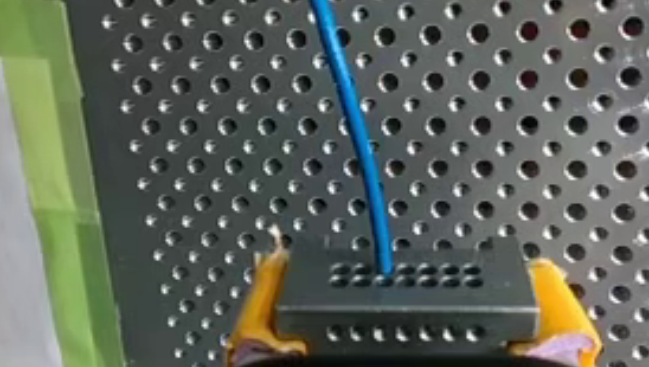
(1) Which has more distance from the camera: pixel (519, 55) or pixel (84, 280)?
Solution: pixel (84, 280)
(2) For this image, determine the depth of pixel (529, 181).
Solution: about 30.9 cm
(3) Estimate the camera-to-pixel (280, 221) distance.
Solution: about 35.5 cm
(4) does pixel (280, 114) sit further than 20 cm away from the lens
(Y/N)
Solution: Y
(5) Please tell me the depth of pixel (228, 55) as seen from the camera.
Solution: about 33.0 cm
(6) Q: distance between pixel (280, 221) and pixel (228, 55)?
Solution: about 8.4 cm
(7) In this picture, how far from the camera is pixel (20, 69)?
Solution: about 36.8 cm
